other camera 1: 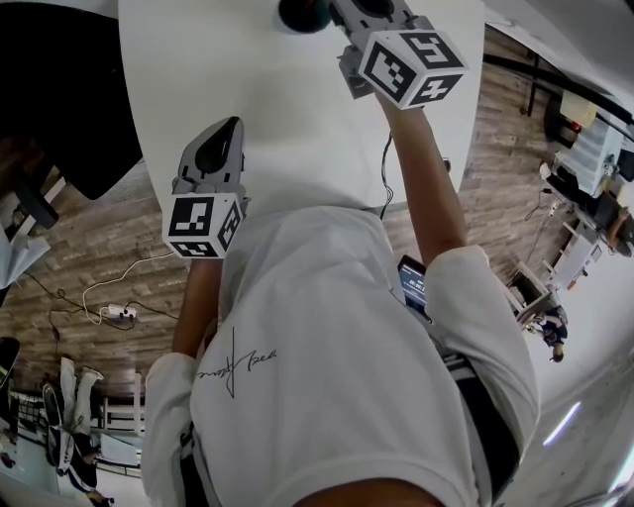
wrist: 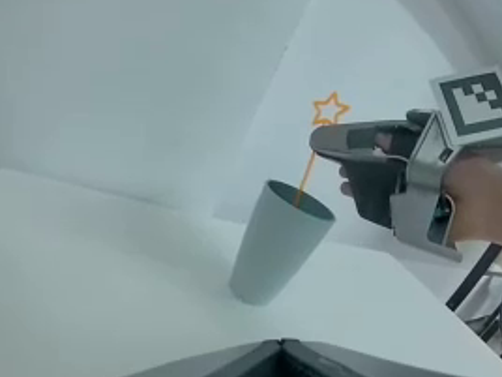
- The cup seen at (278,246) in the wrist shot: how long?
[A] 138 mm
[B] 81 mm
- [A]
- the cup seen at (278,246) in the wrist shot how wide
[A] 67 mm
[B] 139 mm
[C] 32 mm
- [A]
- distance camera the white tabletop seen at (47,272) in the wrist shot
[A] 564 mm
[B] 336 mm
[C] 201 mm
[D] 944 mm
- [C]
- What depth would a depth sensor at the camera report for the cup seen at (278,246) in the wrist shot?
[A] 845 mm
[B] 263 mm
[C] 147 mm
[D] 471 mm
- [B]
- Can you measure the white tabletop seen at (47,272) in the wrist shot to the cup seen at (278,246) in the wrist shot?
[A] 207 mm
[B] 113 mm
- [A]
